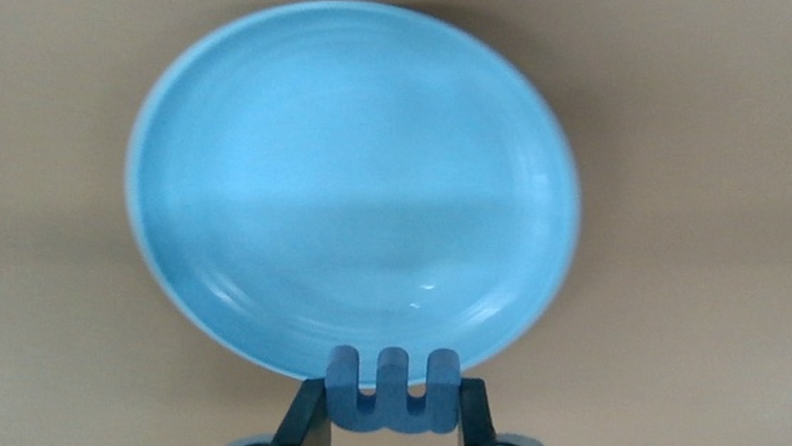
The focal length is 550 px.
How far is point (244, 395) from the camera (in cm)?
33.0
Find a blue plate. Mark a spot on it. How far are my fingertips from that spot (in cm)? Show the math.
Where the fingertips would meet: pixel (391, 408), depth: about 16.4 cm
Blue plate: pixel (351, 178), depth: about 25.8 cm
Ahead = object depth - fingertip depth = 25.8 - 16.4 = 9.4 cm
Right of the fingertips: about -2.5 cm
Down from the fingertips: about -7.2 cm
Straight-line distance = sqrt(ahead^2 + right^2 + down^2) = sqrt(9.4^2 + (-2.5)^2 + (-7.2)^2) = 12.1 cm
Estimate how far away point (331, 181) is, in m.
0.26
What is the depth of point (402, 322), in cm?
29.0
